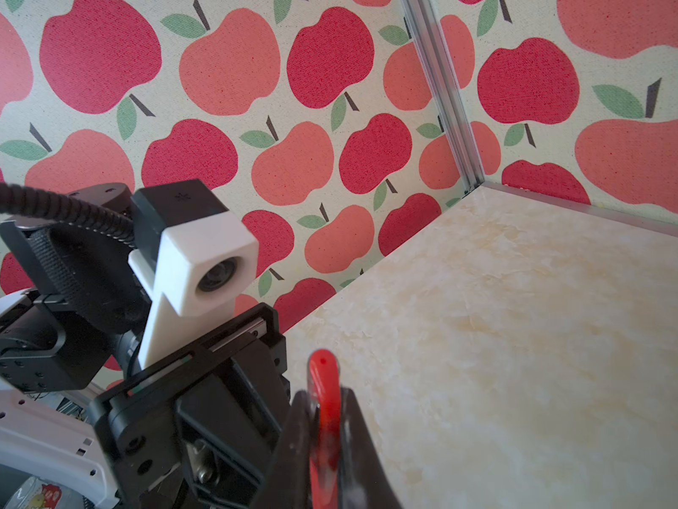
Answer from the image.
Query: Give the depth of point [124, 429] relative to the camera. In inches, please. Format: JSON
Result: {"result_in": 4.5}
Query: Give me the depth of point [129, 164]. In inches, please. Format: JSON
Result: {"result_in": 19.7}
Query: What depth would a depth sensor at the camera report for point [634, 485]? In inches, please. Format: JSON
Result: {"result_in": 10.5}
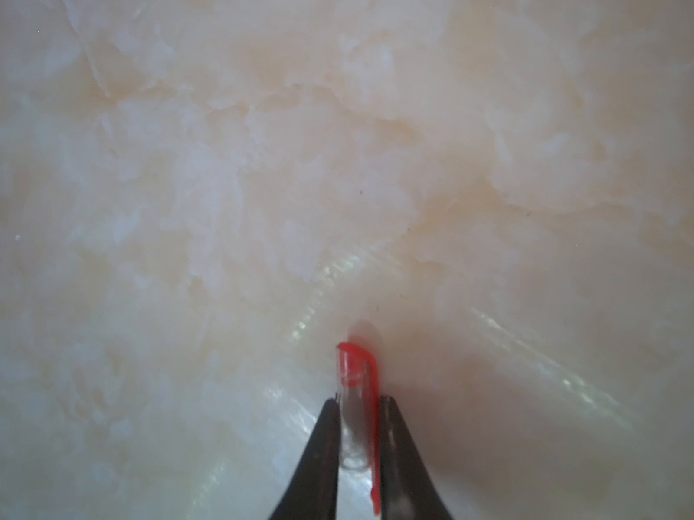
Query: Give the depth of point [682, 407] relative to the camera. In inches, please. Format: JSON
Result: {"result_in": 3.0}
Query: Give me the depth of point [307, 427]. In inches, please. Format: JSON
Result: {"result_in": 4.3}
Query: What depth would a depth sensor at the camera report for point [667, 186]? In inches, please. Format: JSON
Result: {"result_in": 3.0}
